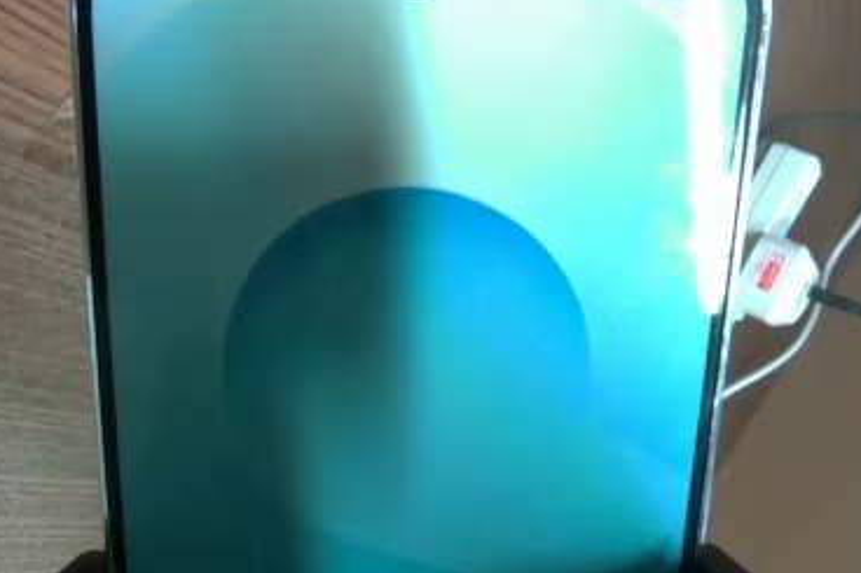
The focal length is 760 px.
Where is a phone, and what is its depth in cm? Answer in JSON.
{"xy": [422, 113], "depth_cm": 7.2}
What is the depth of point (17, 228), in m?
0.161
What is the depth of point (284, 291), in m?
0.075
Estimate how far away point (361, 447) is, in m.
0.079
